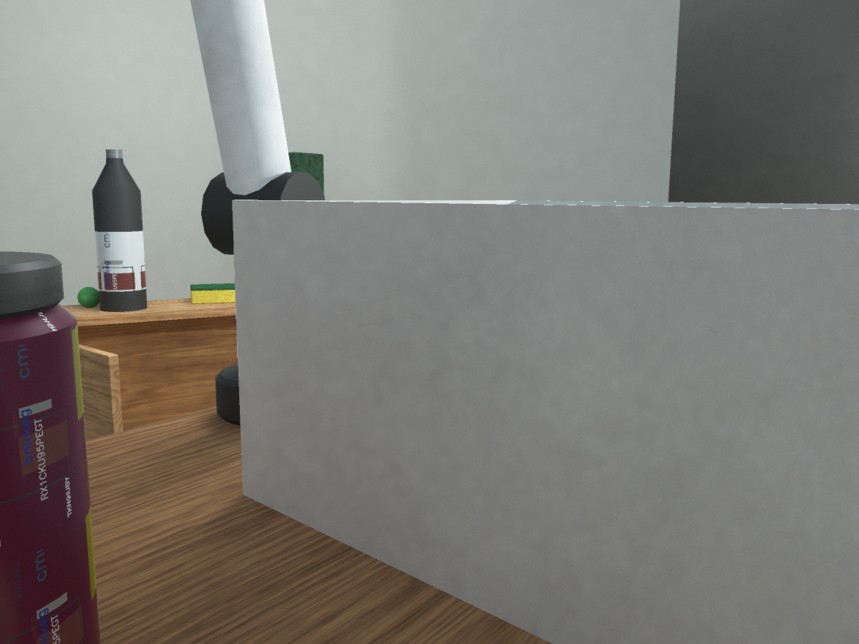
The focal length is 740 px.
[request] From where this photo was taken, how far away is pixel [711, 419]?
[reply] Approx. 0.8 feet
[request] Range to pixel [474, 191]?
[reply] Approx. 10.9 feet
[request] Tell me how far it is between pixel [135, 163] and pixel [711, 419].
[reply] Approx. 8.8 feet
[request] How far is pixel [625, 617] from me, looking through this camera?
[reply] Approx. 0.9 feet
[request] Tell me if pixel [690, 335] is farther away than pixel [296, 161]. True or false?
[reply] False
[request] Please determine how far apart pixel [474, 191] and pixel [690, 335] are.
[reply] Approx. 10.3 feet
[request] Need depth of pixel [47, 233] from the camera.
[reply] Approx. 8.2 feet
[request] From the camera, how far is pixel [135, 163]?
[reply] Approx. 8.6 feet
